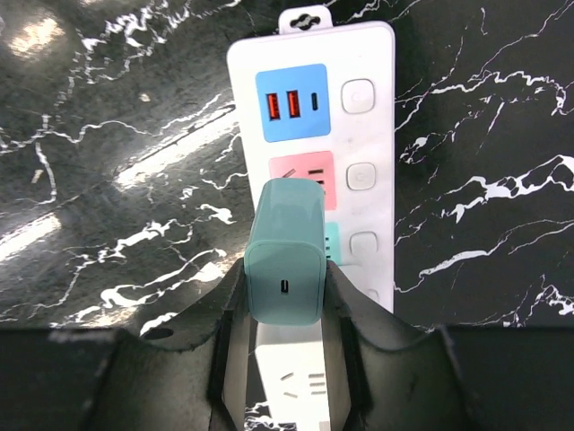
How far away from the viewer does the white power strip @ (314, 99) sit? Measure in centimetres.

16.9

